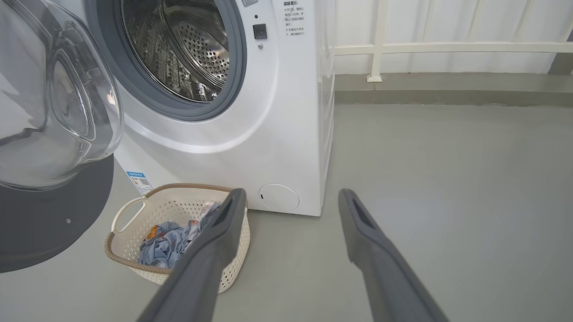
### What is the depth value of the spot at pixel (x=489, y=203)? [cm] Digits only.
58.8

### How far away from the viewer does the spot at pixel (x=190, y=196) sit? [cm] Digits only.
59.4

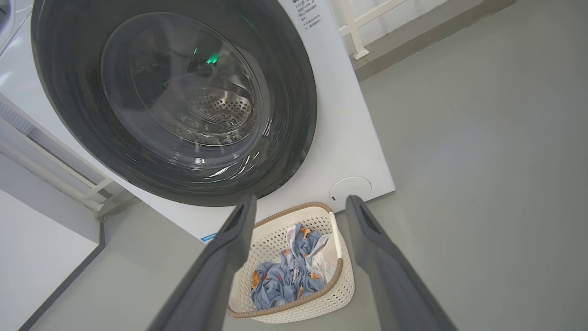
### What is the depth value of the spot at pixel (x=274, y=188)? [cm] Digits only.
48.6

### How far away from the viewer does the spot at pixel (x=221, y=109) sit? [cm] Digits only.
46.3

